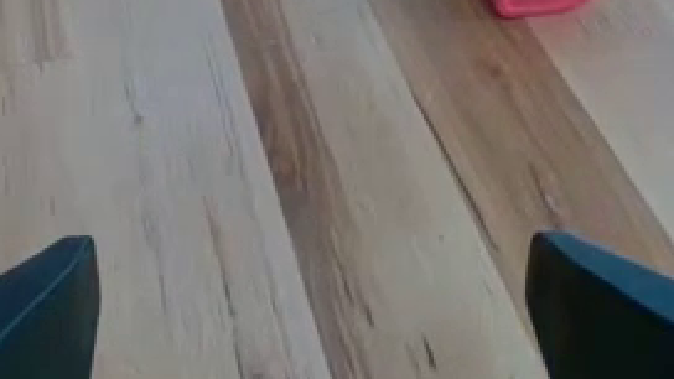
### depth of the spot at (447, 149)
Roughly 21.2 centimetres.

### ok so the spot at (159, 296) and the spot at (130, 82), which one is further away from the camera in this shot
The spot at (130, 82).

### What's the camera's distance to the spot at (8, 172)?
Roughly 19.6 centimetres.

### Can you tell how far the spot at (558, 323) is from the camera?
Roughly 10.3 centimetres.

